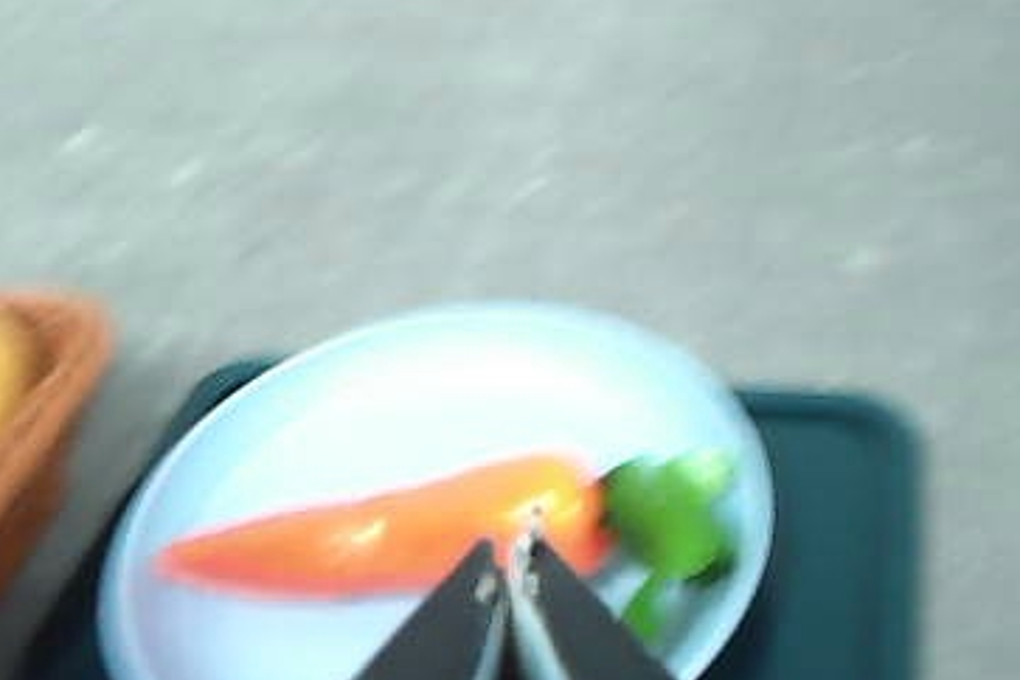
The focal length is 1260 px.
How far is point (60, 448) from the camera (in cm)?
42.9
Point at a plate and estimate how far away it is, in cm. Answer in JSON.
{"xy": [408, 400], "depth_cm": 46.0}
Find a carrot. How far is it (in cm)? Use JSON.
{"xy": [394, 540], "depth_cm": 38.1}
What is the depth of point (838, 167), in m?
0.57
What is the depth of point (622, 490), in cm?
36.7
